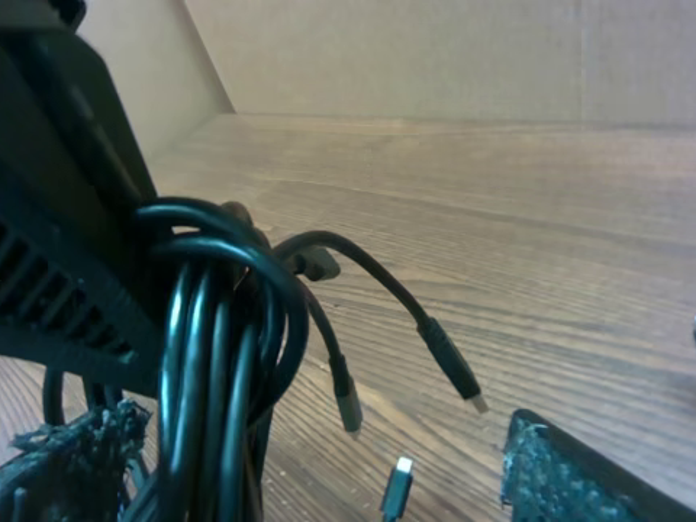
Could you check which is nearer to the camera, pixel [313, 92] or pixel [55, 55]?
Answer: pixel [55, 55]
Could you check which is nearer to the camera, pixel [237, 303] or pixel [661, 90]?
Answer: pixel [237, 303]
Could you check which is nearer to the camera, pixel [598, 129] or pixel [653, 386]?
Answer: pixel [653, 386]
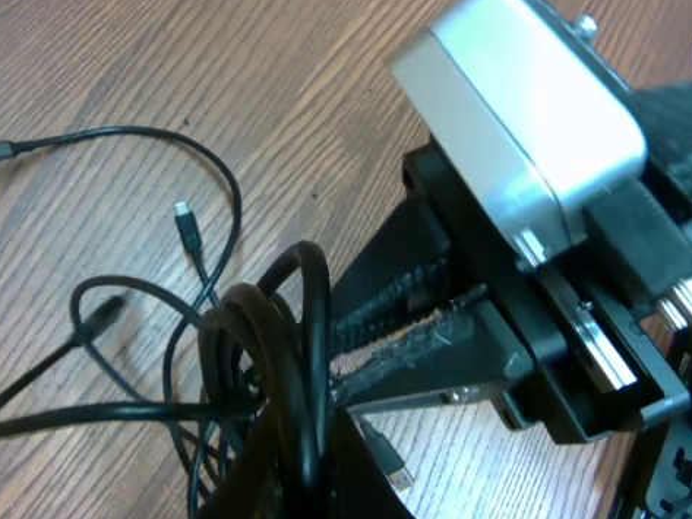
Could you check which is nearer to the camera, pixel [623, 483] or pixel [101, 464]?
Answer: pixel [101, 464]
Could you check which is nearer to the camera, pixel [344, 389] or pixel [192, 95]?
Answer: pixel [344, 389]
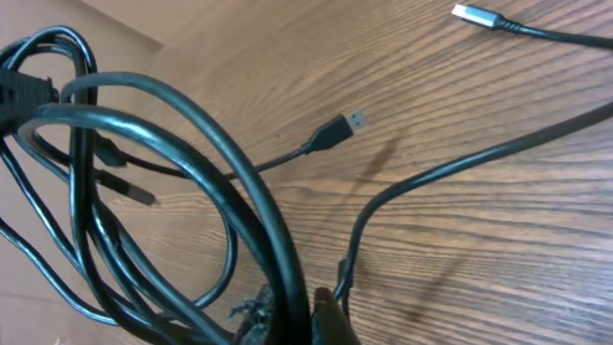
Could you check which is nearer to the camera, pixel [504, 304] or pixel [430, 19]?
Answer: pixel [504, 304]
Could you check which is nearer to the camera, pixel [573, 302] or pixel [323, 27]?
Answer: pixel [573, 302]
